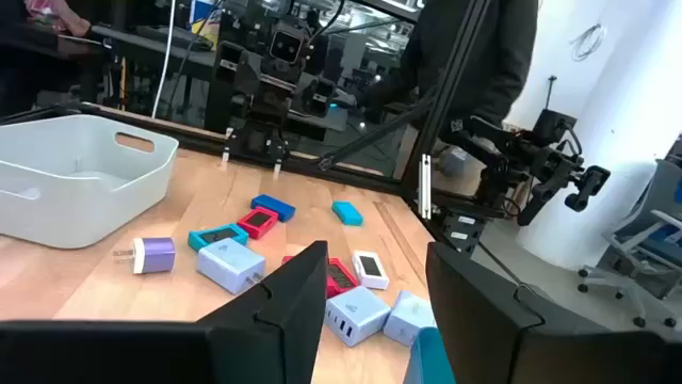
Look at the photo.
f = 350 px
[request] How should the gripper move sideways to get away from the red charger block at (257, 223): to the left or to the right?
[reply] Right.
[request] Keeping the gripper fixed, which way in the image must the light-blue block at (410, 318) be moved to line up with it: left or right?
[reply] Left.
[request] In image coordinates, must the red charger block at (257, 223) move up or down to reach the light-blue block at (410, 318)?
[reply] Down.
